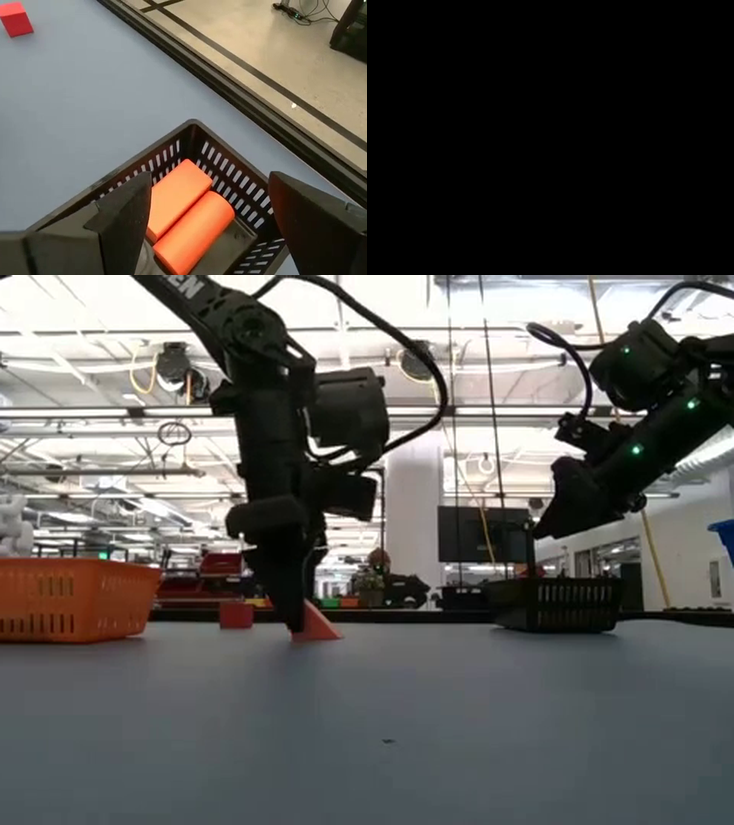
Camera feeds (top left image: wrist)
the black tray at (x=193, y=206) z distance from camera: 18.7 cm
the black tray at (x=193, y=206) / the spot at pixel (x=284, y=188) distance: 10.7 cm
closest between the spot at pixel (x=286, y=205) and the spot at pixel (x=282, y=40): The spot at pixel (x=286, y=205)
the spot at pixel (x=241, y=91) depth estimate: 27.9 cm
